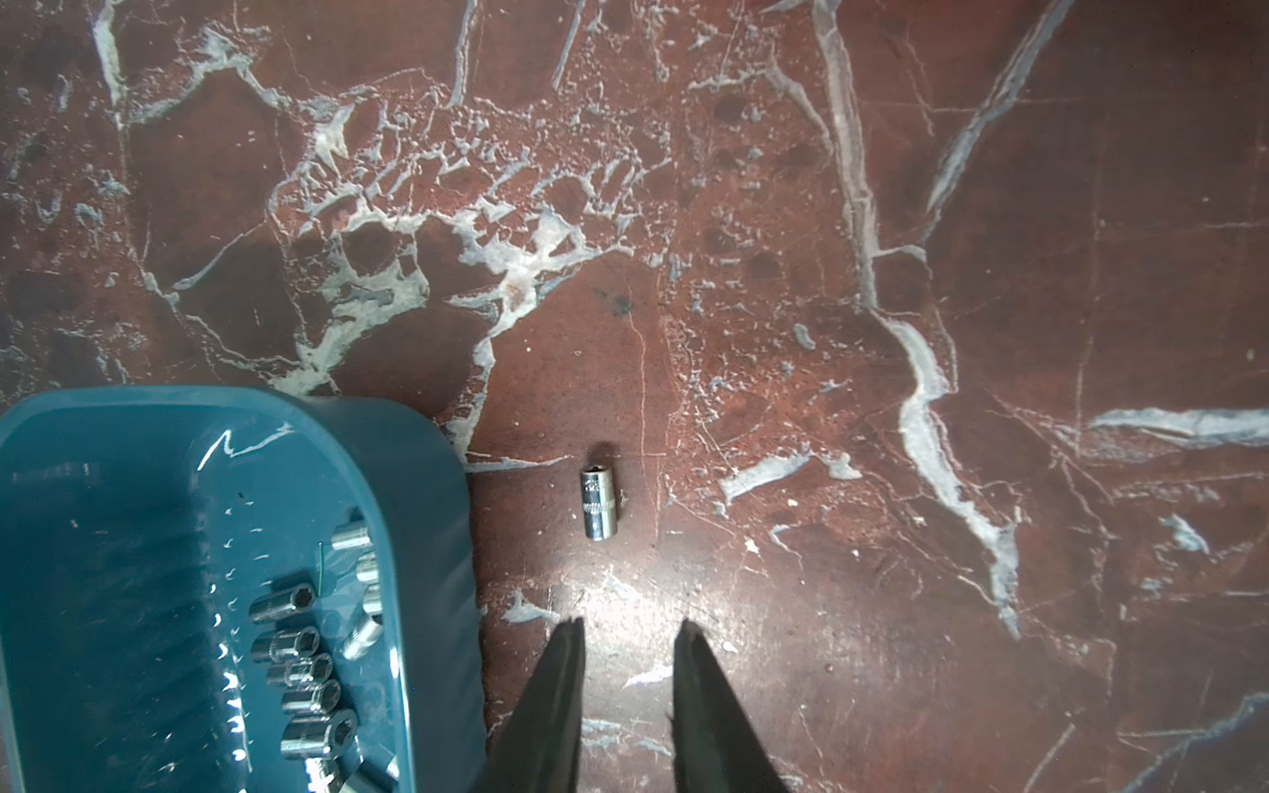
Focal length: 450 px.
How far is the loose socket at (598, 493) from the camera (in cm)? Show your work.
Physical size ≈ 2.7 cm
Edge pixels: (597, 465), (601, 541)
Size in pixels = √((601 − 597)² + (541 − 465)²) = 76 px
Depth = focal length × physical size ÷ size in pixels = 450 × 2.7 ÷ 76 = 16.0 cm
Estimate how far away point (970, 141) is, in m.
0.145
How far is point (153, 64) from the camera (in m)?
0.199
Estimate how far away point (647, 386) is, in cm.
17.3
